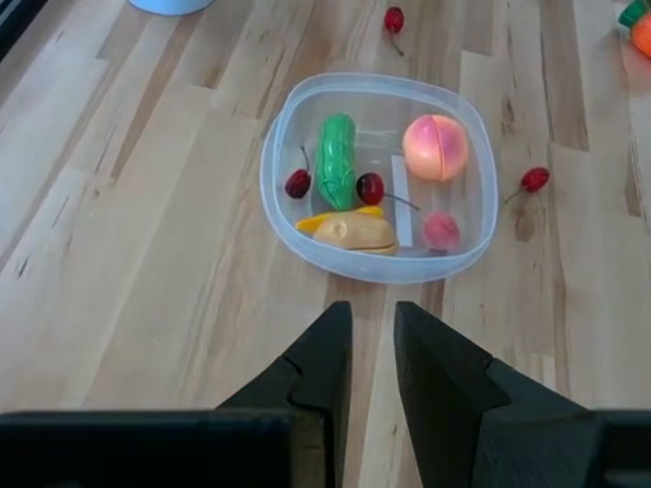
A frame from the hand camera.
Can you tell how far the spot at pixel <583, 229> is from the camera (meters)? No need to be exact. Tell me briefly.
The spot at pixel <583, 229> sits 0.37 m from the camera.
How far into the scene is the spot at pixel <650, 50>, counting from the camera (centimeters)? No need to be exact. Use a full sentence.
The distance from the camera to the spot at pixel <650, 50> is 47 cm.
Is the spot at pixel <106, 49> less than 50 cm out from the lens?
yes
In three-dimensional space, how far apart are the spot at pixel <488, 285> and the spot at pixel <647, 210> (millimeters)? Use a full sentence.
A straight line from the spot at pixel <488, 285> to the spot at pixel <647, 210> would be 183 mm long.
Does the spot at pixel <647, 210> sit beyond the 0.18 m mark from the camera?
yes
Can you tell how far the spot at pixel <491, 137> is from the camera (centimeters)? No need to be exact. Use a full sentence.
The distance between the lens and the spot at pixel <491, 137> is 40 cm.
